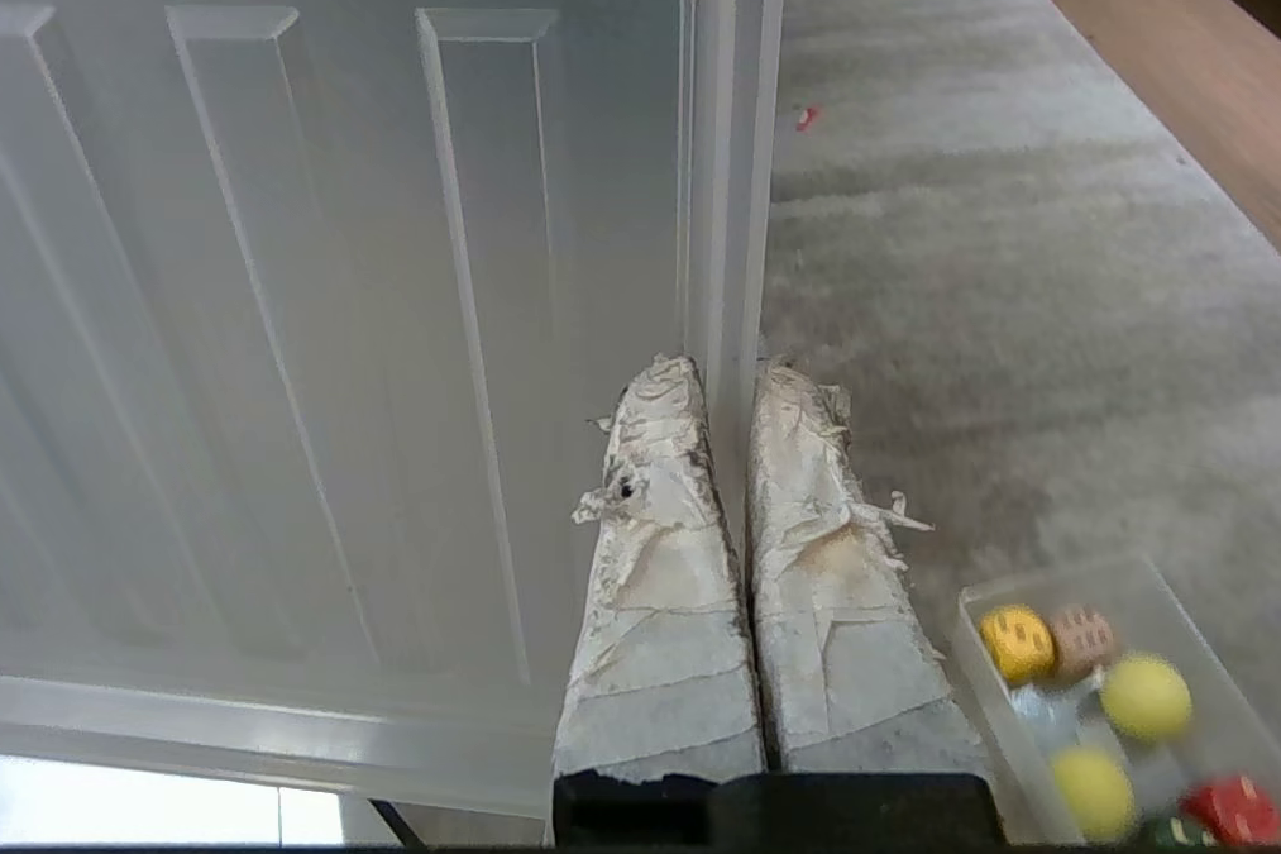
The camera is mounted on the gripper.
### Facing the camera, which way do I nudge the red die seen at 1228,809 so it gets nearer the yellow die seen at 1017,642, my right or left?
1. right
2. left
1

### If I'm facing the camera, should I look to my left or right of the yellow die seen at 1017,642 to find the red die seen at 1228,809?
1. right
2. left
2

